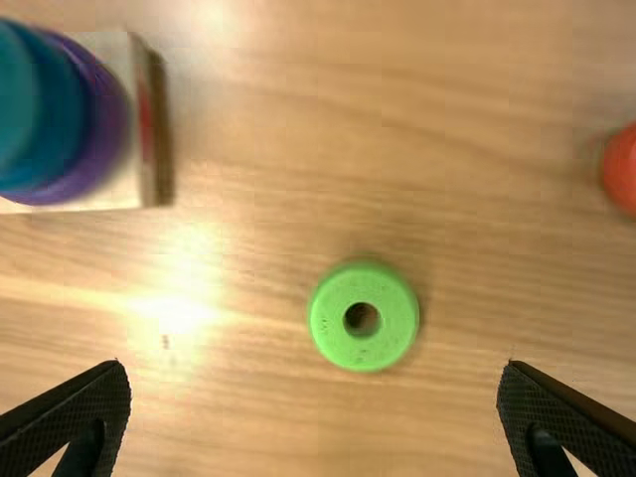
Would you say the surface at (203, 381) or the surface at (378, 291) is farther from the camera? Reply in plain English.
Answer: The surface at (203, 381) is more distant.
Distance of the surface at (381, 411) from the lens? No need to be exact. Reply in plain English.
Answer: Estimated at 20 centimetres.
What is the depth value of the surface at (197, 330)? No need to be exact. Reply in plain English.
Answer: 21 centimetres, roughly.
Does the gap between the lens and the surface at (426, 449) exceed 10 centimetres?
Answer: yes
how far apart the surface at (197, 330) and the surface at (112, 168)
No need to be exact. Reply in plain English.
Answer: Around 9 centimetres.
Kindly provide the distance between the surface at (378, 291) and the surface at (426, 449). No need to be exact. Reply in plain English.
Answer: Roughly 9 centimetres.
